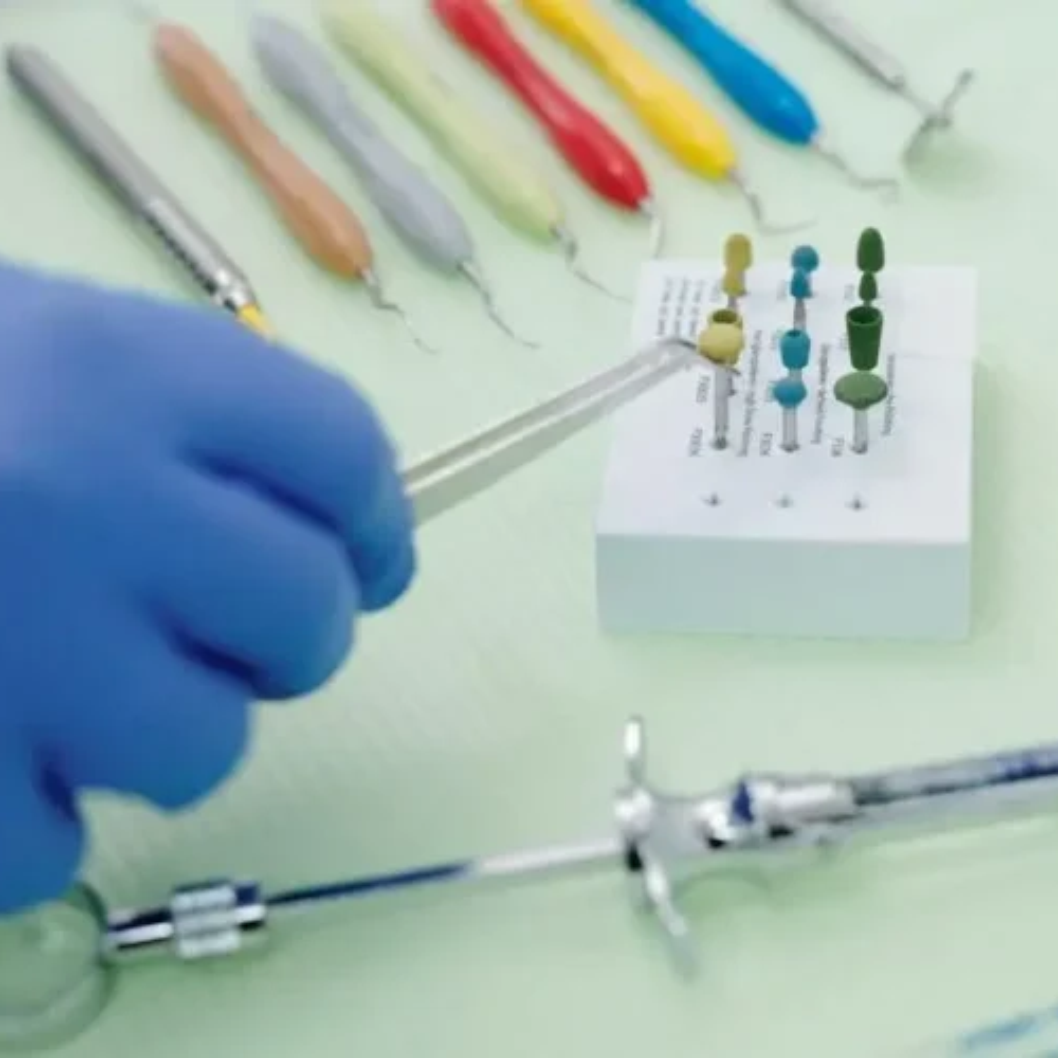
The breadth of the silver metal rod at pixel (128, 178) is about 1 cm.
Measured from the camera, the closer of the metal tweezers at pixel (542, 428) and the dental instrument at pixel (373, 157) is the metal tweezers.
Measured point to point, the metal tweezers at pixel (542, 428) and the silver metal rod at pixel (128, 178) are 14 cm apart.
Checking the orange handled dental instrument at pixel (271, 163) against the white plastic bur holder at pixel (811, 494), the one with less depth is the white plastic bur holder.
